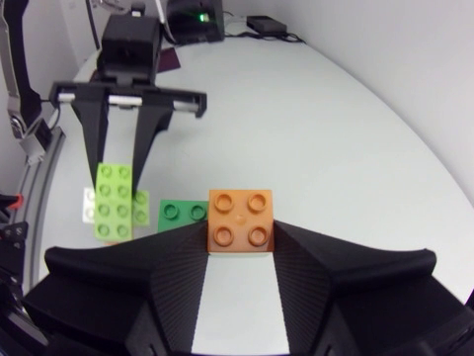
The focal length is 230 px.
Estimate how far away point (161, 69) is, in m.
0.641
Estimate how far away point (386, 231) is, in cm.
29.4
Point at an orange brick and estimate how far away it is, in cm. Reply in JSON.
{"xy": [240, 220], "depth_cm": 10.9}
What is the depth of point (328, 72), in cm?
64.2
